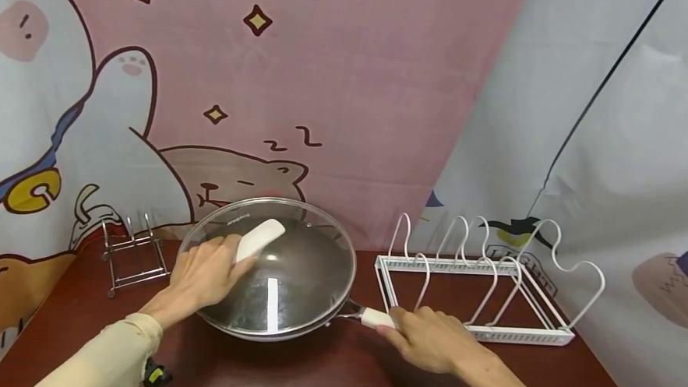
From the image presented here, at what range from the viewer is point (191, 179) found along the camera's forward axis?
0.694 metres

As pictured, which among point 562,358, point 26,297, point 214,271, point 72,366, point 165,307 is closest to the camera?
point 72,366

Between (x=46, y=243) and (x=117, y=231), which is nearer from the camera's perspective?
(x=46, y=243)

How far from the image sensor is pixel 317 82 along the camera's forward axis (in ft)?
1.888

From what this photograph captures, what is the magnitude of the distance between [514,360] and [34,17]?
989mm

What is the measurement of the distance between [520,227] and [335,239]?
395mm

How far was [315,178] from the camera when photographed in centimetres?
72.4

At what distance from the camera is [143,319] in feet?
1.334

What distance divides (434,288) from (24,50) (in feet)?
3.001

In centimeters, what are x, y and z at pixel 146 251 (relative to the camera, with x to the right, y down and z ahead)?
(-41.3, 13.6, 72.1)

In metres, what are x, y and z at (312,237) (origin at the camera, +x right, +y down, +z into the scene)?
(-0.067, 0.102, 0.770)

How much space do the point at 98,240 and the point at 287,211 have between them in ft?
1.408

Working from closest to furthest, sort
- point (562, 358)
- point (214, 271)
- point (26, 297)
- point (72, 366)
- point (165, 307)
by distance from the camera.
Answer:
point (72, 366)
point (165, 307)
point (214, 271)
point (26, 297)
point (562, 358)

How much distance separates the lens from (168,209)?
747 mm

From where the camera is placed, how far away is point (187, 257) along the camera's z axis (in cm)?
50.5

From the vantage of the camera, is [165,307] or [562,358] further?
[562,358]

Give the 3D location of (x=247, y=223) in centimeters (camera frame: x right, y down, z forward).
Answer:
(-20.2, 7.0, 74.8)

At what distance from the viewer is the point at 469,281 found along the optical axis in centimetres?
88.2

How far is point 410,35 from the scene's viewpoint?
534 mm

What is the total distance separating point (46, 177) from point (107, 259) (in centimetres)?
23.8

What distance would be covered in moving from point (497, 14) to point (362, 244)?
1.778 feet

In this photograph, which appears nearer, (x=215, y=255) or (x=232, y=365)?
(x=215, y=255)

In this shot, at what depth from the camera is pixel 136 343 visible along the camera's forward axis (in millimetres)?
383
